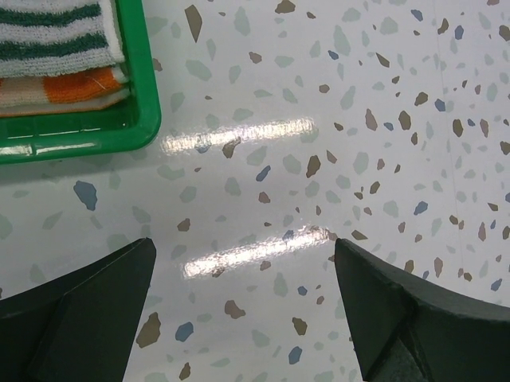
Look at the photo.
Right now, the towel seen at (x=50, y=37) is 15 centimetres from the gripper tips.
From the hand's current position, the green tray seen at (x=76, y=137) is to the left.
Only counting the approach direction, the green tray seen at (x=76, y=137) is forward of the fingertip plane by 4 centimetres.
